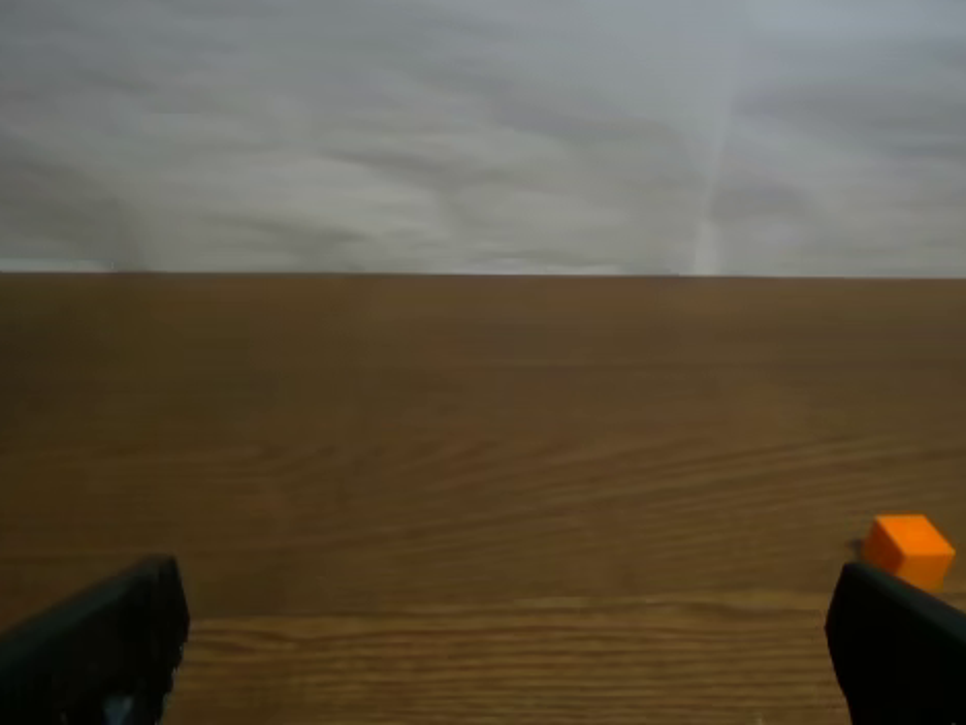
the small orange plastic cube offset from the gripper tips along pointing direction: 18.3 cm
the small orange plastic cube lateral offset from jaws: 18.2 cm to the right
